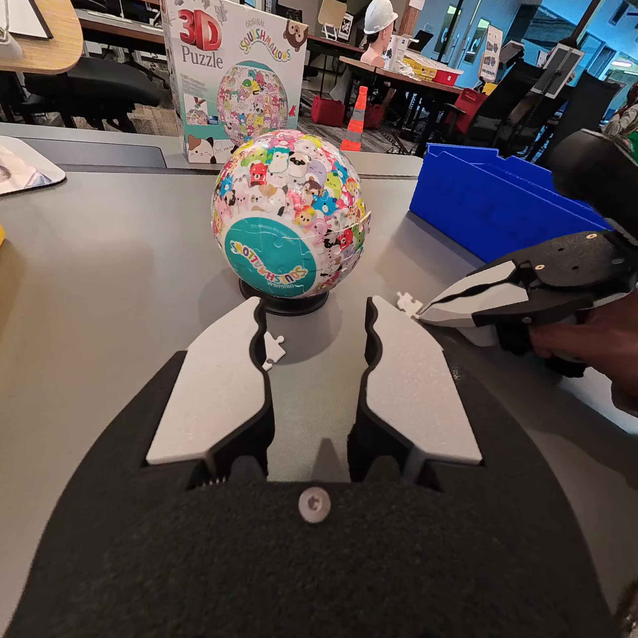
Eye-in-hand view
Operator: Are the camera and the blue bin at x=483, y=203 separated by more than 20 cm?
Robot: yes
Operator: How much distance separates the camera from the colourful puzzle ball at x=288, y=214, in cm? Number only.
Robot: 16.8
Operator: Give the depth of the grey table at x=103, y=276 relative to the camera. [cm] Number only.
Robot: 23.8
